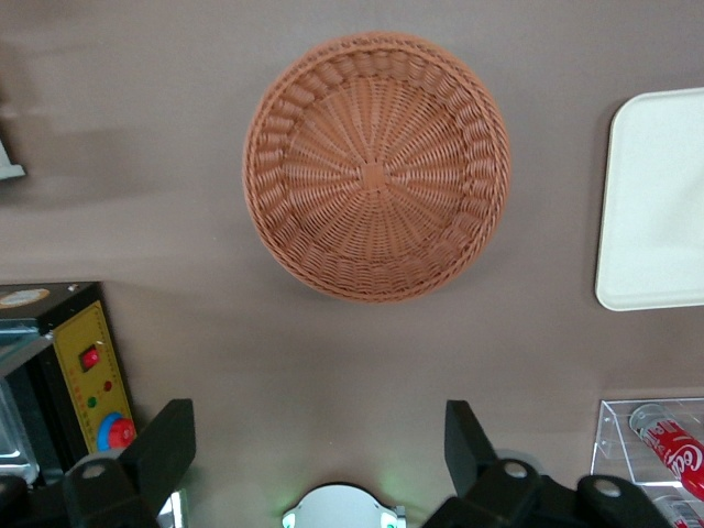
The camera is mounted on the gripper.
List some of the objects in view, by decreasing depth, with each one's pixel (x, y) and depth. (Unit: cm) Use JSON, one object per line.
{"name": "clear plastic bin", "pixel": [617, 451], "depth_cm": 64.3}
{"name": "red soda bottle", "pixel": [655, 425], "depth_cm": 58.8}
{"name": "white rectangular tray", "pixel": [651, 254], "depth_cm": 54.0}
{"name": "white rectangular tray", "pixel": [7, 169], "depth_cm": 51.8}
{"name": "black and yellow machine", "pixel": [65, 397], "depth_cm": 51.3}
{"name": "round wicker basket", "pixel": [376, 168], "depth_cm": 50.5}

